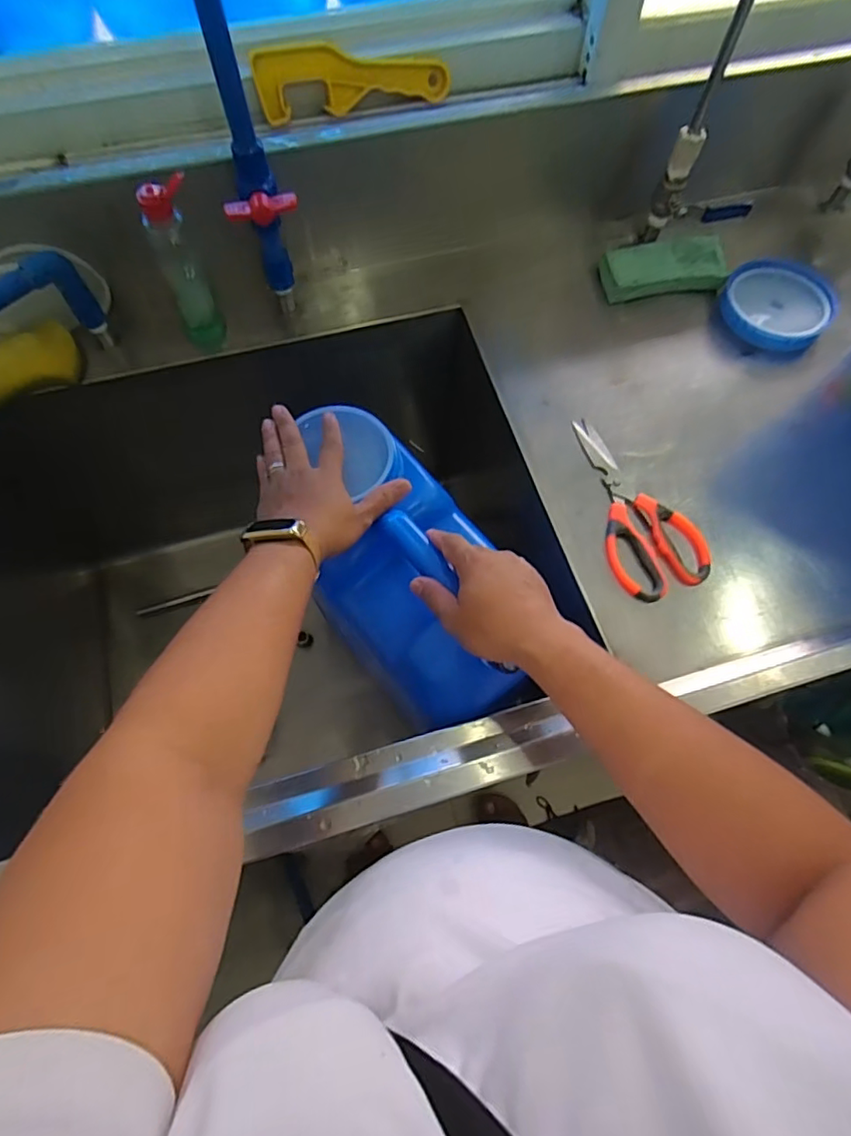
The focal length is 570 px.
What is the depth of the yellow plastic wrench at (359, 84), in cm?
58.0
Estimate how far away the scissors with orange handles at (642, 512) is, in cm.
57.2
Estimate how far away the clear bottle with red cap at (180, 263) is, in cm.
59.1
